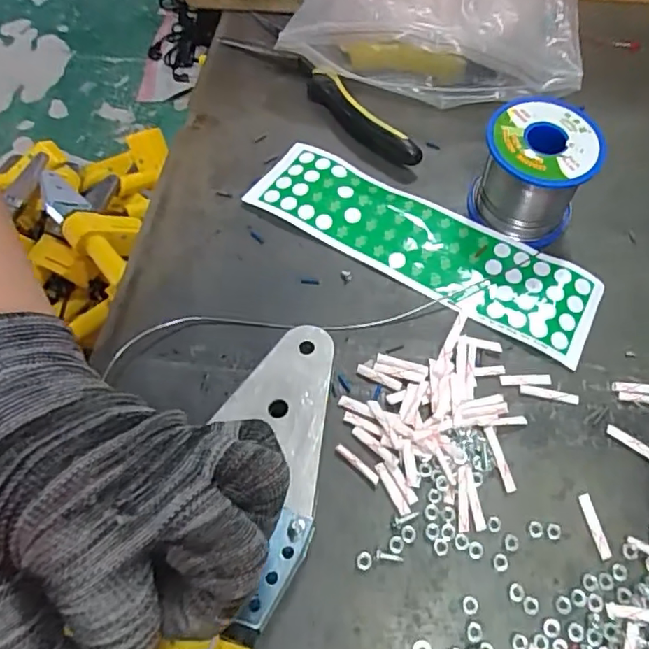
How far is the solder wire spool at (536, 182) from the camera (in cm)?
33.9
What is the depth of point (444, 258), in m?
0.340
